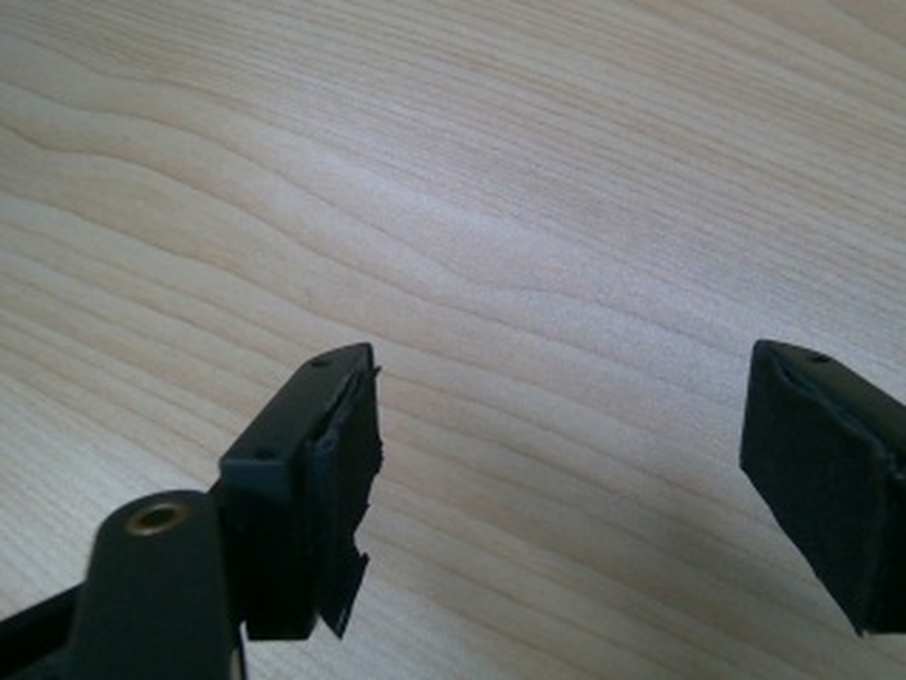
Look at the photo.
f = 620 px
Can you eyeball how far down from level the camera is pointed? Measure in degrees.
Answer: 69
